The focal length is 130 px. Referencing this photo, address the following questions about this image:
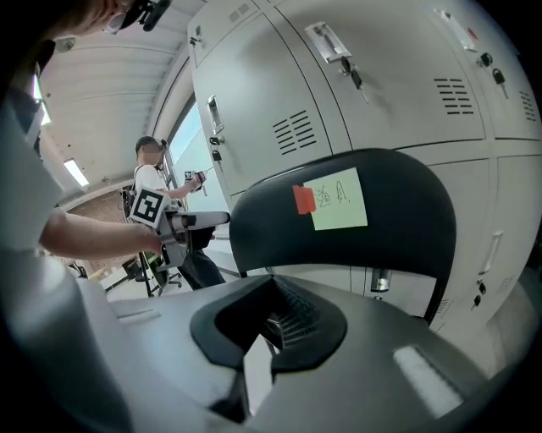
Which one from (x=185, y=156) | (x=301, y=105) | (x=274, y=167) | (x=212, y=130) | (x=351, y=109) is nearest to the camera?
(x=351, y=109)

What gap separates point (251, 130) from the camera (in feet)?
0.770

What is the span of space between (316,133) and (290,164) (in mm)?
70

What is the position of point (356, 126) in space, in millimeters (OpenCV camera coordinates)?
(124, -128, 149)

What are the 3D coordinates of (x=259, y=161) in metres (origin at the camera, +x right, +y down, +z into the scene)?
(-0.029, -0.105, 0.253)

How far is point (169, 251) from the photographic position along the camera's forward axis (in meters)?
0.191

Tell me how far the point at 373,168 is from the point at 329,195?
73 mm

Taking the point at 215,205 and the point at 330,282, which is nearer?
the point at 330,282

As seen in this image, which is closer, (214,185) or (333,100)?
(333,100)

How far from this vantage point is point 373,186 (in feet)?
0.474

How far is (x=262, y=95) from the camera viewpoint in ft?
0.644

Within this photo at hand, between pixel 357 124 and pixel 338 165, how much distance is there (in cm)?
7.5

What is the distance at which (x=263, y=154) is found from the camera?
0.796 ft

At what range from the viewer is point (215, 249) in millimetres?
1679

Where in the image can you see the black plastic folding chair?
(407, 221)

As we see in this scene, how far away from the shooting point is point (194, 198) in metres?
2.052

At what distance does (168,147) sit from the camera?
2115 millimetres

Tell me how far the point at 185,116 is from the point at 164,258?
8.034ft
